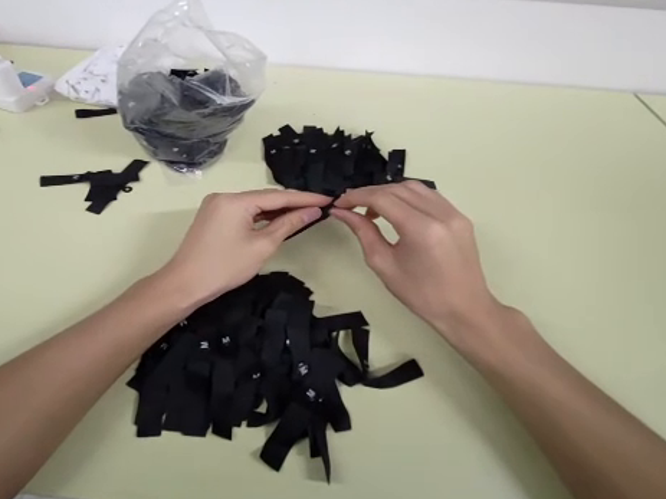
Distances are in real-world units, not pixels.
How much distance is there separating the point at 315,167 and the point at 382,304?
17.2 centimetres

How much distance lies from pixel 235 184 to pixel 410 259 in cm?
20.0

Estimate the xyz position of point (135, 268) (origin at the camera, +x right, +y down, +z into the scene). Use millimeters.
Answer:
(-166, 24, 378)

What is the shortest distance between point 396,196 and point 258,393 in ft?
0.65

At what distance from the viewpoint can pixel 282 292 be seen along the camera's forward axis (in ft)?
1.22

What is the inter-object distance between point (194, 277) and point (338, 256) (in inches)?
5.77

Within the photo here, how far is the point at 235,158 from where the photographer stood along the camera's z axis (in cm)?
45.5

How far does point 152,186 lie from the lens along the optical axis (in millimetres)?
413

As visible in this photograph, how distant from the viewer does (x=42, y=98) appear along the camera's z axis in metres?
0.43

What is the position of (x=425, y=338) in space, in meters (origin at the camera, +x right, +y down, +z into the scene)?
(0.063, 0.080, 0.398)

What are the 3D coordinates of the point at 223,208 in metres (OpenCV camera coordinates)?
(-0.077, -0.036, 0.317)

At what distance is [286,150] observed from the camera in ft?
1.50

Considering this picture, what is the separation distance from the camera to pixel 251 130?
47.6 cm

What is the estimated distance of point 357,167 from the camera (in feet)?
1.50

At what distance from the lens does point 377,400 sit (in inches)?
14.55

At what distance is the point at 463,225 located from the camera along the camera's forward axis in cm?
32.7
